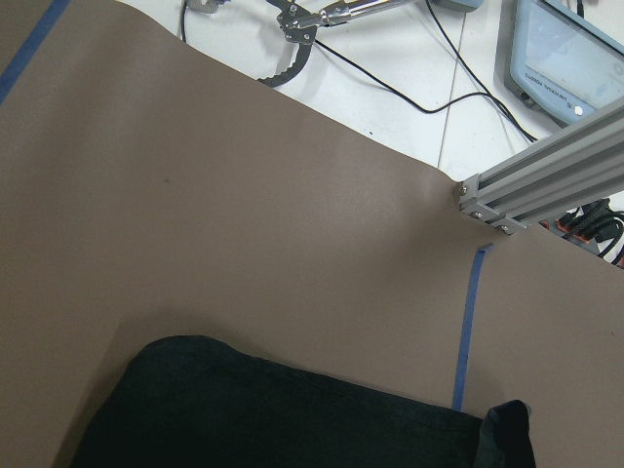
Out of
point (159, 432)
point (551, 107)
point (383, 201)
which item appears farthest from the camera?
point (551, 107)

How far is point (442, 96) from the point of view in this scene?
623 mm

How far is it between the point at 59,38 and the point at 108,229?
0.15 m

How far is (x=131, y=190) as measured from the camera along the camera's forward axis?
317 millimetres

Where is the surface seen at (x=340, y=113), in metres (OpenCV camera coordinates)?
(0.034, -0.149, 0.549)

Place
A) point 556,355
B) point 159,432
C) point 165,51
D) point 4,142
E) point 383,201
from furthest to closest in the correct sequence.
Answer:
1. point 556,355
2. point 383,201
3. point 165,51
4. point 4,142
5. point 159,432

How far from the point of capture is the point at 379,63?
59.6cm

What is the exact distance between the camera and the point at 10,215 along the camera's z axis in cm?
28.3

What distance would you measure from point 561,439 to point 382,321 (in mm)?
206

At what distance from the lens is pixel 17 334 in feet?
0.88

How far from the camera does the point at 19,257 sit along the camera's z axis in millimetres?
279

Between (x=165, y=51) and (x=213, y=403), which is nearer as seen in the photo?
(x=213, y=403)

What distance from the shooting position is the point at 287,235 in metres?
0.35

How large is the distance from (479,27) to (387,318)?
1.783 feet

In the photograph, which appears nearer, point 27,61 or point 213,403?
point 213,403

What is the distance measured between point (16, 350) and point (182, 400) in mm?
101

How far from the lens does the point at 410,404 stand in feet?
1.16

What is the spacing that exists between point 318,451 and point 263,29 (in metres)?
0.46

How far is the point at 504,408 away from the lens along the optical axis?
0.39 m

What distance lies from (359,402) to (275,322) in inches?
3.37

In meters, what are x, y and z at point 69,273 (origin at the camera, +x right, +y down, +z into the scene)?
(-0.154, 0.023, 0.288)

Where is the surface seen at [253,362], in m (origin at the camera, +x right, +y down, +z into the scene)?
(-0.040, 0.085, 0.308)

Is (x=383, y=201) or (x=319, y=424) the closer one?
(x=319, y=424)
